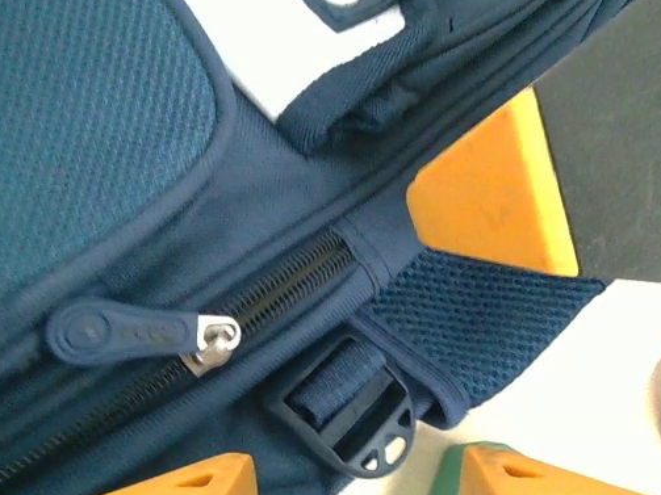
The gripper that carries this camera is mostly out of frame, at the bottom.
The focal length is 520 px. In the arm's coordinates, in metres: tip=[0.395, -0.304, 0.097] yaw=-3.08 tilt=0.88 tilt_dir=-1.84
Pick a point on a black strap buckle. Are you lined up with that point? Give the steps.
Black strap buckle: pixel (355, 415)
Spot straight below the gripper: (286, 479)
Offset right in the picture ≈ 0.014 m
Offset up in the picture ≈ 0.016 m
Picture right, in the arm's axes = (cos(yaw), sin(yaw)) = (cos(-3.08), sin(-3.08)) = (-0.998, -0.062)
Picture up, in the arm's axes = (-sin(yaw), cos(yaw)) = (0.062, -0.998)
Move = offset right × picture right + offset up × picture up = 0.014 × (-0.998, -0.062) + 0.016 × (0.062, -0.998) = (-0.013, -0.017) m
Goal = tip + move = (0.395, -0.304) + (-0.013, -0.017) = (0.382, -0.321) m
Length of the move = √((-0.013)² + (-0.017)²) = 0.021 m
Lined up (within 0.02 m)? 0.021 ≥ 0.02, so no
